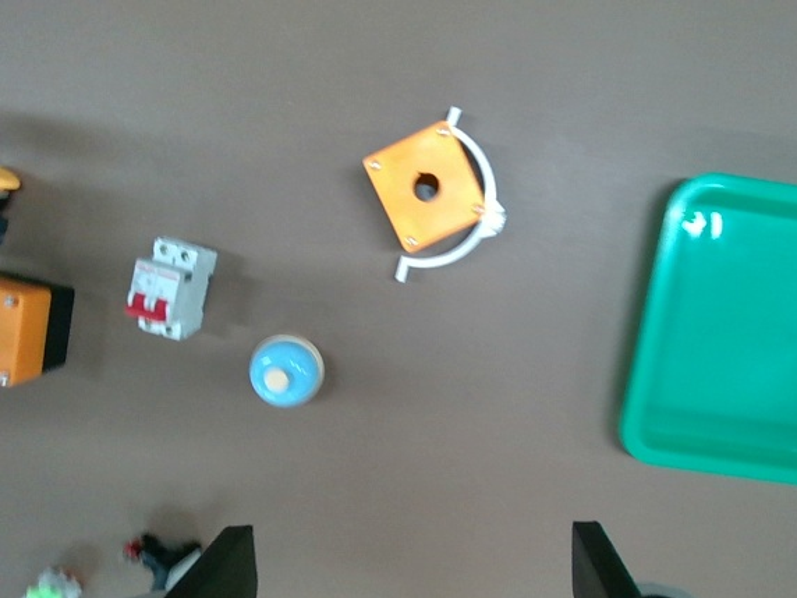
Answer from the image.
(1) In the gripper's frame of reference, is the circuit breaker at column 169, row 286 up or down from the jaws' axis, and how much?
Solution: 6.9 cm up
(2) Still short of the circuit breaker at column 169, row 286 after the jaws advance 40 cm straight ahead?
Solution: no
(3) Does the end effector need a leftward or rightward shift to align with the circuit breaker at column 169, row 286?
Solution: left
